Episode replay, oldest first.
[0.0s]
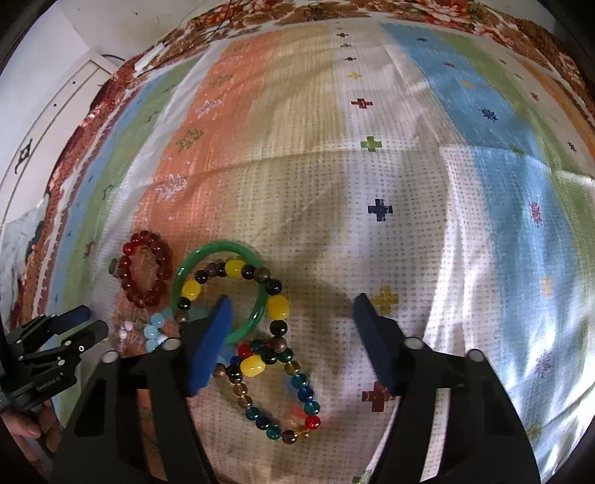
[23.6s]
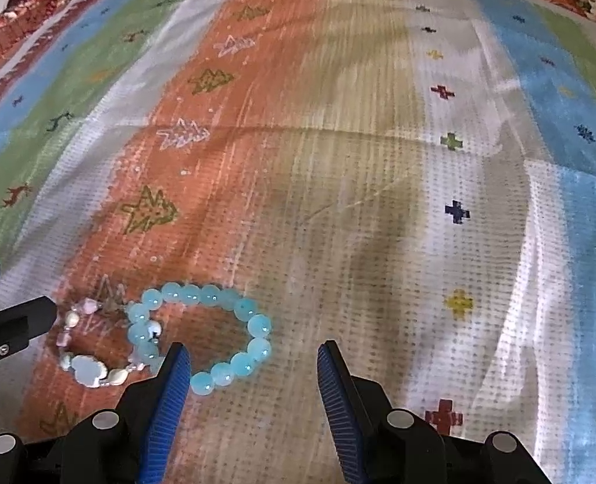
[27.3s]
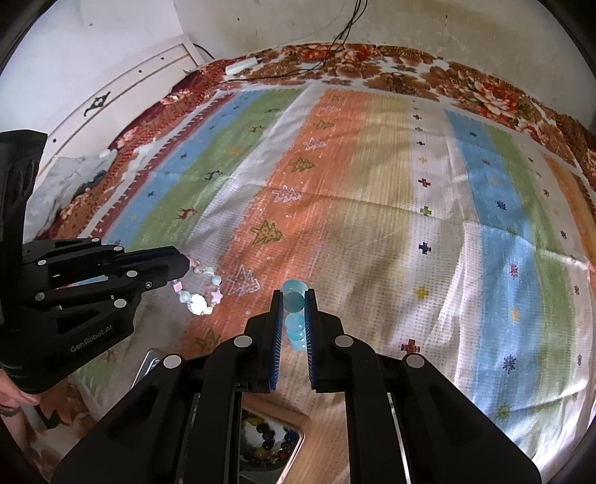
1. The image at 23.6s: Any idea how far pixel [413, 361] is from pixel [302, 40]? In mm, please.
~288 mm
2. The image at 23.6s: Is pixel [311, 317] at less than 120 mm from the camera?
no
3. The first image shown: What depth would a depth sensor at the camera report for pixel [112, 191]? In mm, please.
~235 mm
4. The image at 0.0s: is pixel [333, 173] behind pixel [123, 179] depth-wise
no
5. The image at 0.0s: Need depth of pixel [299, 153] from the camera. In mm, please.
~172 mm
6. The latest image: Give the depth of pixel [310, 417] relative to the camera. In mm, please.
~161 mm
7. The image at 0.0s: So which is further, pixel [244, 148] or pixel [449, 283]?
pixel [244, 148]
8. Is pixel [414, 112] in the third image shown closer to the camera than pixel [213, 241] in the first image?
no
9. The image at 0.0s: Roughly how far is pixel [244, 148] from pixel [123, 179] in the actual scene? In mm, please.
~196 mm
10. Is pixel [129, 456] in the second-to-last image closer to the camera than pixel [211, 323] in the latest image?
yes
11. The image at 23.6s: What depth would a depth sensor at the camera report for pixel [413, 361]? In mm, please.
~161 mm
